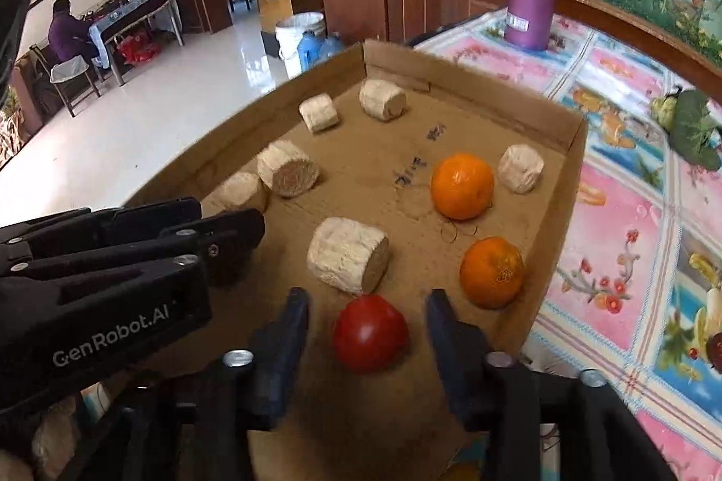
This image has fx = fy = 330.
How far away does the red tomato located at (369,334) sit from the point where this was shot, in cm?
around 11.3 cm
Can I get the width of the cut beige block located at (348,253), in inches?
around 1.4 in
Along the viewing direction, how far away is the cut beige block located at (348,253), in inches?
around 5.2 in
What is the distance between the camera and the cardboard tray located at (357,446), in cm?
around 10.9 cm
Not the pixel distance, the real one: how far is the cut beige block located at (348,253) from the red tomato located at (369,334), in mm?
around 35 mm
